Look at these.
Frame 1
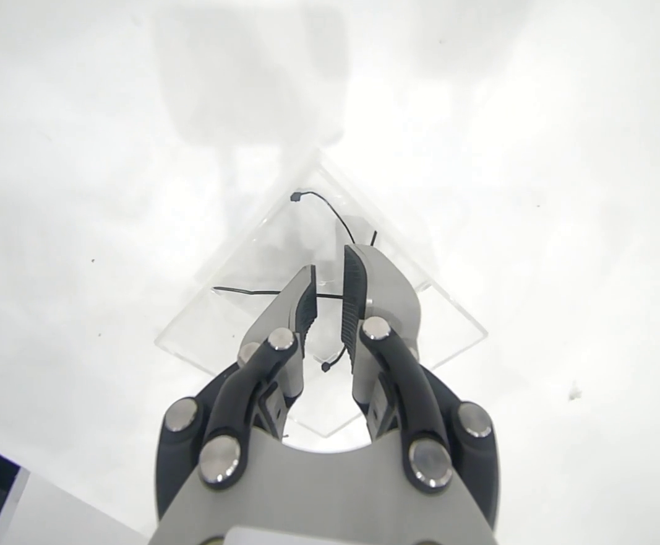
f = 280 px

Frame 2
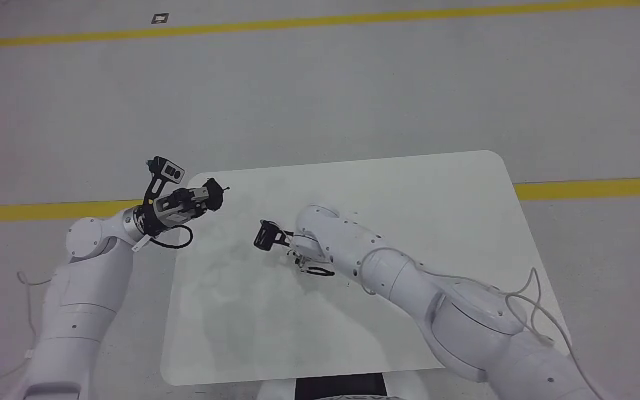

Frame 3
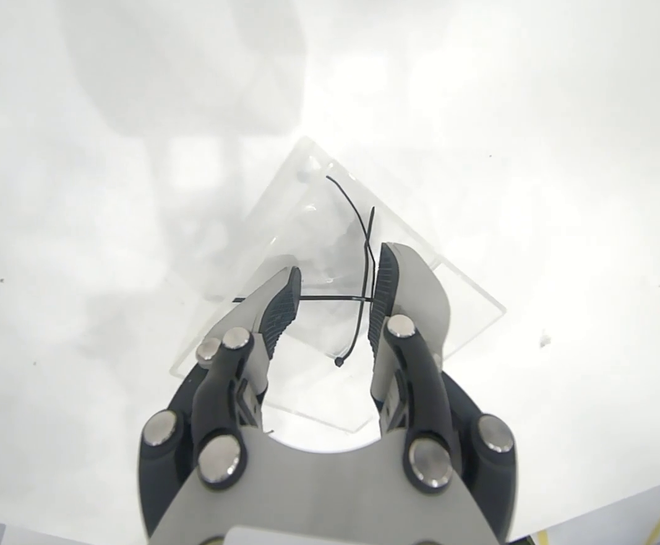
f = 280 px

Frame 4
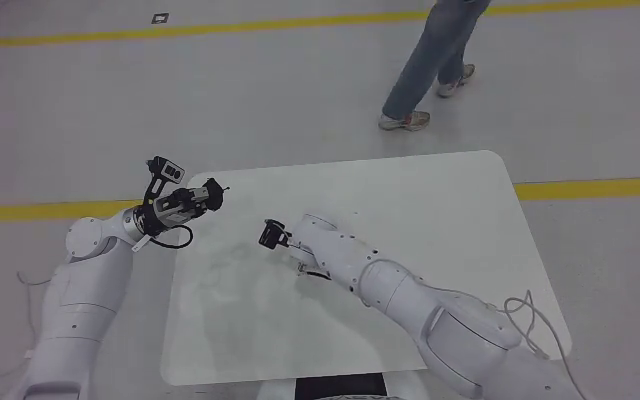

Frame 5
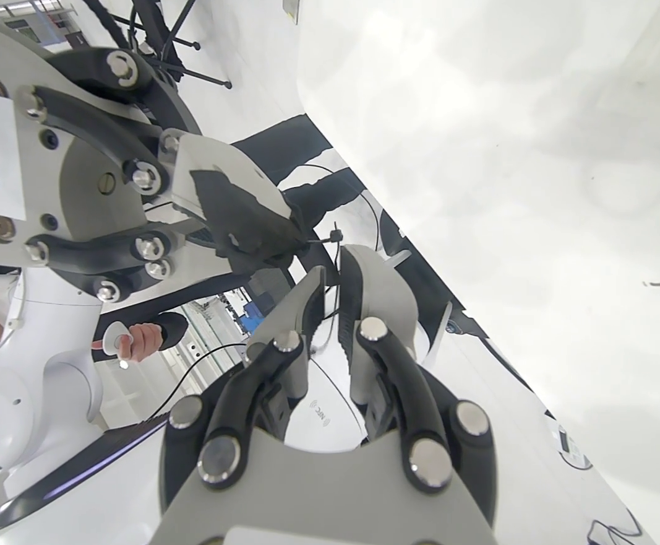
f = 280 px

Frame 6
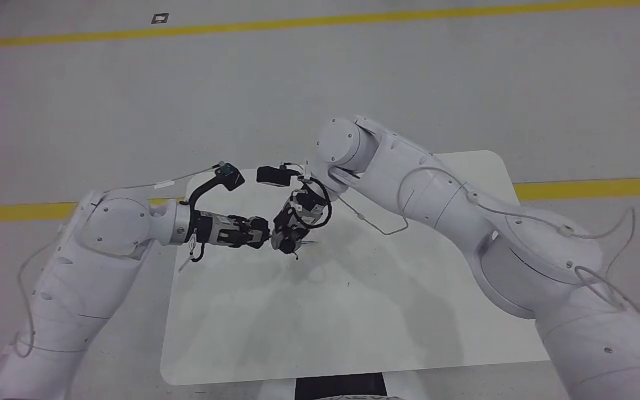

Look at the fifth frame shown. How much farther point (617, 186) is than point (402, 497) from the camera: 5.9in.
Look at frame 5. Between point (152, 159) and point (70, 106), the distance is 1.0in.
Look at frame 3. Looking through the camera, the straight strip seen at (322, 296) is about 5.8in away.
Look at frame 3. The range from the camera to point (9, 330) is 5.0in.
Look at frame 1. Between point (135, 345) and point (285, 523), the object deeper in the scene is point (135, 345).
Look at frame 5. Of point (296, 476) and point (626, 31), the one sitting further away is point (626, 31).
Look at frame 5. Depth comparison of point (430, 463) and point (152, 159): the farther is point (152, 159).
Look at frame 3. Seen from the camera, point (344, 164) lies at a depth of 4.5in.
